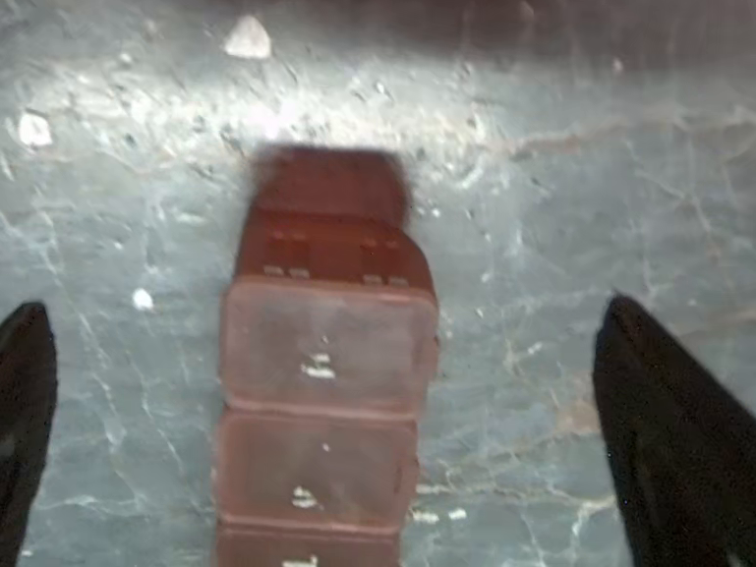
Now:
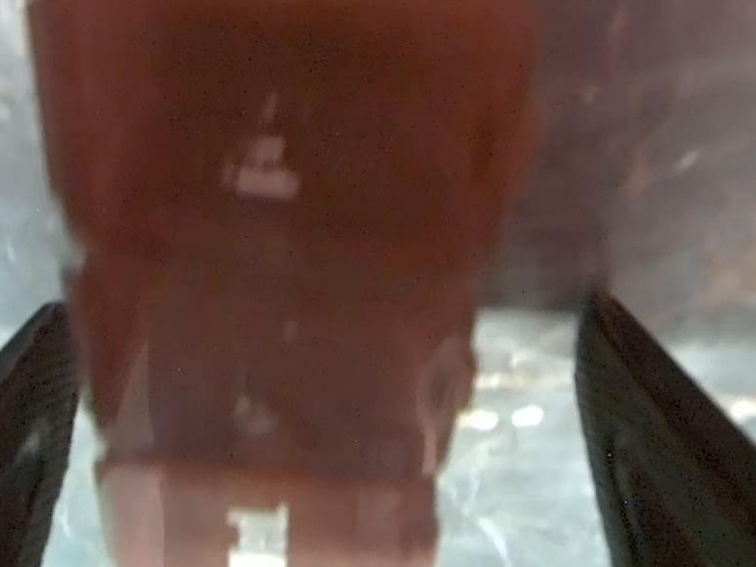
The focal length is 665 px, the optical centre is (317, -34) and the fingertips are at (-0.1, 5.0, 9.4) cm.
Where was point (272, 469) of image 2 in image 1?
[311, 530]
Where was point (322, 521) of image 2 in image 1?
[338, 565]
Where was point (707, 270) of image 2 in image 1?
[554, 414]
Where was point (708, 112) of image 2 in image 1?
[543, 322]
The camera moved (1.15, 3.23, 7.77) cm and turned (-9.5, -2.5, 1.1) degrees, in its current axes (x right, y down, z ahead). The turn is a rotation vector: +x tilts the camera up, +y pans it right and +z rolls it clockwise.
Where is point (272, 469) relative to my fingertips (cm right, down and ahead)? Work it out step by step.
Same point in image 1: (311, 530)
Lens distortion: small, but non-square pixels can throw off triangulation
Depth by eye ≈ 7.2 cm
Right of the camera ≈ -0.5 cm
Down from the camera ≈ 5.1 cm
From the fingertips = (right, down, depth) − fingertips = (-0.5, 5.1, 7.2) − (-0.1, 5.0, 9.4) = (-0.4, 0.1, -2.2) cm
If I closed now, would that point be between the fingertips? yes
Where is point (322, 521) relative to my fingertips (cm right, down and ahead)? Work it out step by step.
Same point in image 1: (338, 565)
Lens distortion: small, but non-square pixels can throw off triangulation
Depth by eye ≈ 7.5 cm
Right of the camera ≈ 0.1 cm
Down from the camera ≈ 5.9 cm
From the fingertips = (right, down, depth) − fingertips = (0.1, 5.9, 7.5) − (-0.1, 5.0, 9.4) = (0.2, 0.9, -1.9) cm
If I closed now, would that point be between the fingertips? yes
